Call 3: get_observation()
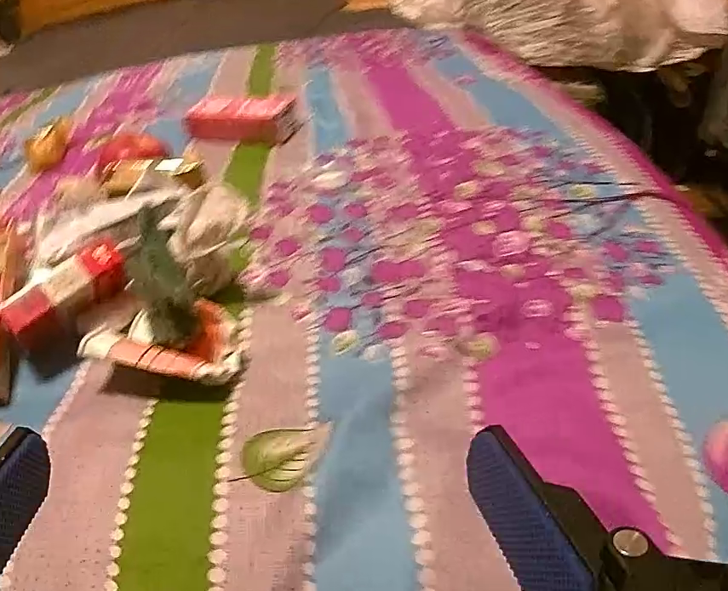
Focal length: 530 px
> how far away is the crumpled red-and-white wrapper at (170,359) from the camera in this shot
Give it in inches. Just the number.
10.8
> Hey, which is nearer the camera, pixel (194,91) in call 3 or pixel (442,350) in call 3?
pixel (442,350) in call 3
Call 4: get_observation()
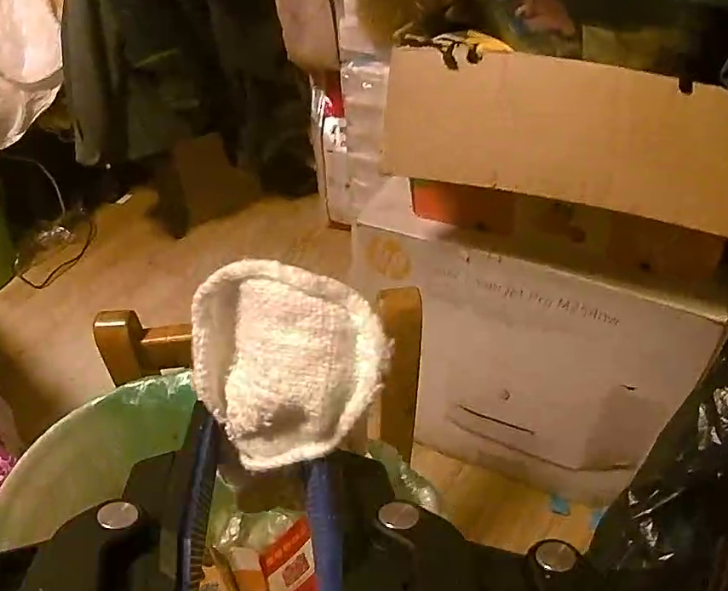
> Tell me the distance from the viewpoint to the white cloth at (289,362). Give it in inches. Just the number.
4.0
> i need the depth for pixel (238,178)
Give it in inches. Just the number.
59.2
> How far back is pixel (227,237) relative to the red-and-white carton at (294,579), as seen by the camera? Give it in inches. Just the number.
43.9
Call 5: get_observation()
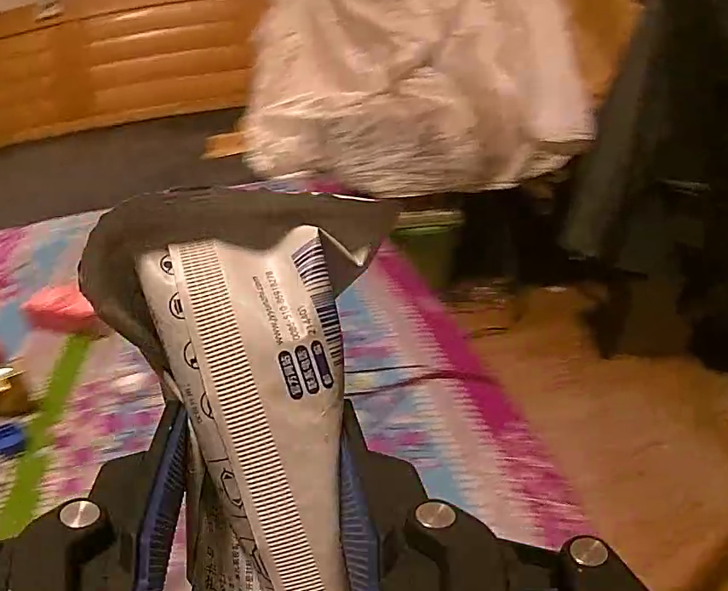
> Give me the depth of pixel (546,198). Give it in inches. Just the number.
59.0
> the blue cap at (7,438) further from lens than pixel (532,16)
no
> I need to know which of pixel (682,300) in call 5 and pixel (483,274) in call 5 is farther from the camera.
pixel (483,274) in call 5
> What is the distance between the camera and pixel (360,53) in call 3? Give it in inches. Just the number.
34.0
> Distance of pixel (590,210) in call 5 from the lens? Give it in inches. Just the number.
44.1
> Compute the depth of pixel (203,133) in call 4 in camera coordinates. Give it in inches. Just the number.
48.4
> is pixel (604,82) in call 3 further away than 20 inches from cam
yes
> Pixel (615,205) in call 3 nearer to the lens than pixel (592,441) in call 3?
no
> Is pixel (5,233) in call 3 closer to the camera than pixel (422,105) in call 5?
yes
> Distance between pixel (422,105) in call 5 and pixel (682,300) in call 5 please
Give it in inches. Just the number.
35.6
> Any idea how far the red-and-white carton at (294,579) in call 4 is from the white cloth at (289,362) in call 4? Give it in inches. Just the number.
11.0
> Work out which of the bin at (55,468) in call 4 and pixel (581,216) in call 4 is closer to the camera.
bin at (55,468) in call 4
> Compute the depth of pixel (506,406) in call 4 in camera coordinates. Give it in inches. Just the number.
28.7
